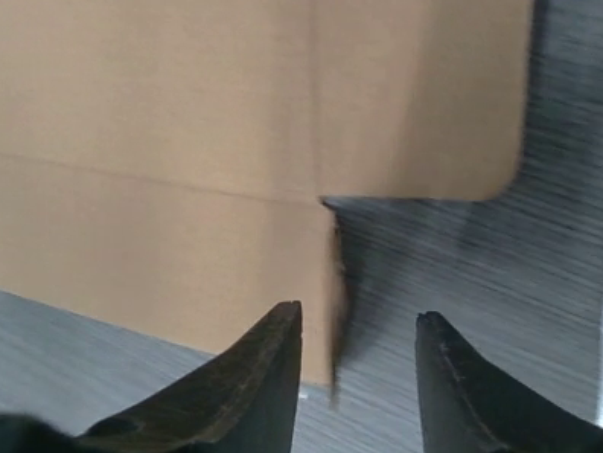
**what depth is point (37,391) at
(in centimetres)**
28.3 centimetres

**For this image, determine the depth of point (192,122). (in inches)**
7.2 inches

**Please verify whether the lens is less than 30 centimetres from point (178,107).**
yes

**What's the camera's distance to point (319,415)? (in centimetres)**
20.0 centimetres

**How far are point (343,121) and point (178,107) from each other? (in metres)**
0.054 metres

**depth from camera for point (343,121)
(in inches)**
6.2 inches

